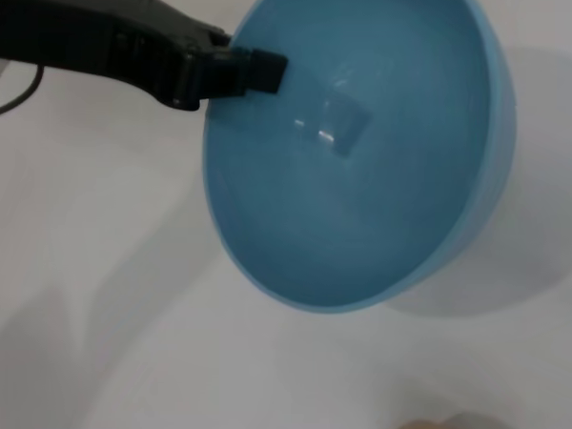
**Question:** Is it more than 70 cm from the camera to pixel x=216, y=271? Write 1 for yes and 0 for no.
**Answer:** 0

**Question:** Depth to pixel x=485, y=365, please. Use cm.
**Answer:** 26.4 cm

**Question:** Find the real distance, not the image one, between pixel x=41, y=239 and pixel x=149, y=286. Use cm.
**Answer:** 13.5 cm

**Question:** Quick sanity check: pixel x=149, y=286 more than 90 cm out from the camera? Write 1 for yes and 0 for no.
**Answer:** 0

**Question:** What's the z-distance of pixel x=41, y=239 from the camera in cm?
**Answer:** 46.9 cm

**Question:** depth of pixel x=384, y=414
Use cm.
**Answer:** 27.7 cm

